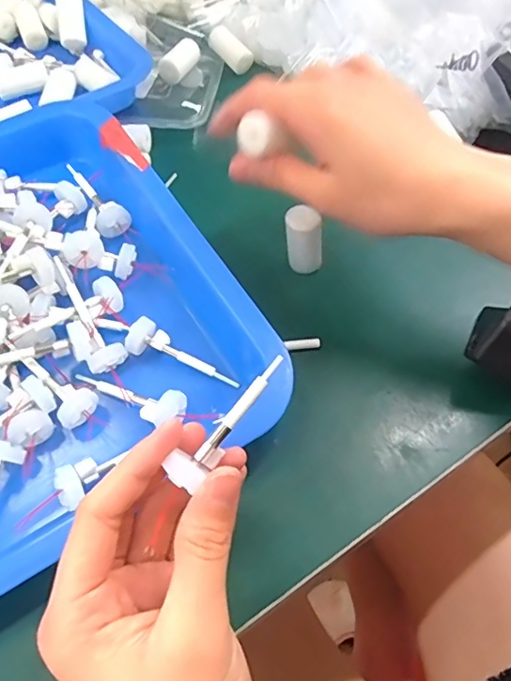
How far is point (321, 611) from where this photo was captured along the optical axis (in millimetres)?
732

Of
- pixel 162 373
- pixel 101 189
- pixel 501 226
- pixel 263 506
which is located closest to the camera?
pixel 501 226

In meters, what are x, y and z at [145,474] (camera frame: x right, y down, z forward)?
(-0.039, 0.047, 0.187)

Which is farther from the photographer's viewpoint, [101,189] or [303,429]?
[101,189]

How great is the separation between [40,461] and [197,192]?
0.684ft

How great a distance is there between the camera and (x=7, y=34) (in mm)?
448

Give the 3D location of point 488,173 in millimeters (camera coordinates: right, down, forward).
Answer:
(101, -73, 229)

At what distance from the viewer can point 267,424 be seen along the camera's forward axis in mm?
254

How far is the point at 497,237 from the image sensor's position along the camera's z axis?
23.5cm

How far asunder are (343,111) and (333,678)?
0.392 metres

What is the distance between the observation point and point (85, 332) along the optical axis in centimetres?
27.4

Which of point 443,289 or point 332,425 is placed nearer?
point 332,425

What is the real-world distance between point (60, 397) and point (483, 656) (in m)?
0.346

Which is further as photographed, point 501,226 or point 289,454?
point 289,454

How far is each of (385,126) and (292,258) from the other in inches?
4.24

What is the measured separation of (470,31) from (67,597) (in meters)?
0.361

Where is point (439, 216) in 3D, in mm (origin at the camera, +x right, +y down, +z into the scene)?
(82, -56, 236)

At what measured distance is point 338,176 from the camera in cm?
24.3

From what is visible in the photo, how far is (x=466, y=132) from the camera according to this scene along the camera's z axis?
38.6cm

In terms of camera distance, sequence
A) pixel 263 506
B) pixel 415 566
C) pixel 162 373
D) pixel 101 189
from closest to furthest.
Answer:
1. pixel 263 506
2. pixel 162 373
3. pixel 101 189
4. pixel 415 566

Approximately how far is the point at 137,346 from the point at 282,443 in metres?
0.093

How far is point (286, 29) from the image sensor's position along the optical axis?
0.441 m

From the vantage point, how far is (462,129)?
0.387 meters
